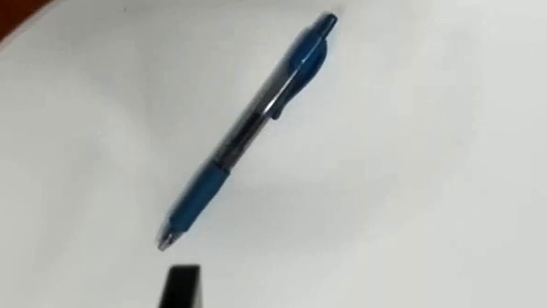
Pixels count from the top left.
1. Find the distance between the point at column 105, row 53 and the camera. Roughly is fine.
The camera is 311mm from the point at column 105, row 53.
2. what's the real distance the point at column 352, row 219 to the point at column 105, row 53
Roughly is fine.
That's roughly 154mm.
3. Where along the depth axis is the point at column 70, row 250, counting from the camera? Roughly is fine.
Its depth is about 344mm.
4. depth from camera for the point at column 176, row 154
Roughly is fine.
I'd say 335mm.
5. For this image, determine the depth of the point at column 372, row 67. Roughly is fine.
It's roughly 336mm from the lens.
